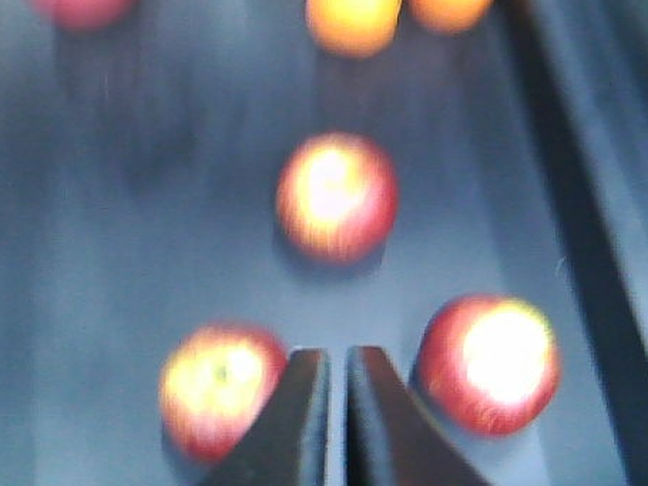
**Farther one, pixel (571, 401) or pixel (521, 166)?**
pixel (521, 166)

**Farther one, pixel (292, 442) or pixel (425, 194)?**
pixel (425, 194)

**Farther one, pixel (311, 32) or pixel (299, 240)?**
pixel (311, 32)

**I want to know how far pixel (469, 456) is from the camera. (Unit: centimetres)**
42.4

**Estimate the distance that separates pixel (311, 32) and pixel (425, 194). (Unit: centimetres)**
16.6

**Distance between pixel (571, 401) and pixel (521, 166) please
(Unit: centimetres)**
16.7

